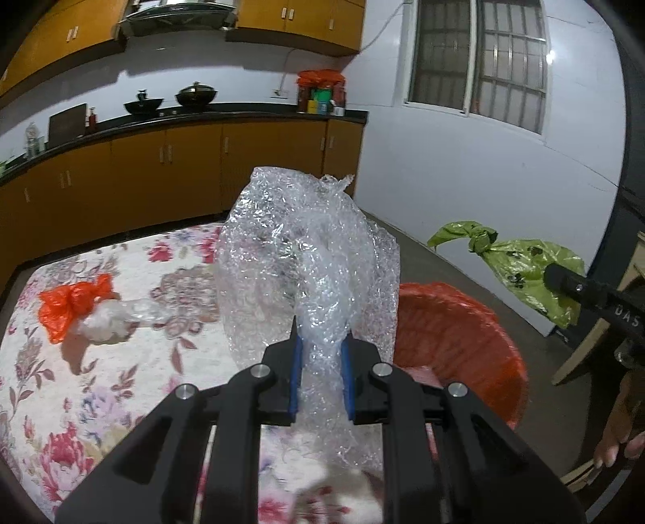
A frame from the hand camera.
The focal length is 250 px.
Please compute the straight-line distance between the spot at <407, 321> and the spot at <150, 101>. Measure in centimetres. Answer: about 186.2 cm
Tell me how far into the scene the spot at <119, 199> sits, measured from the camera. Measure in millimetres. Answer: about 1152 mm
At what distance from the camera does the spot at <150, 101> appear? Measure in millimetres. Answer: about 1076 mm
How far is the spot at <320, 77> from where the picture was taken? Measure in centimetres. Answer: about 174.2 cm
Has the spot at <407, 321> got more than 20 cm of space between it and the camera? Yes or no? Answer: yes
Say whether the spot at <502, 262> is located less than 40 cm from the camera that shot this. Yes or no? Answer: yes
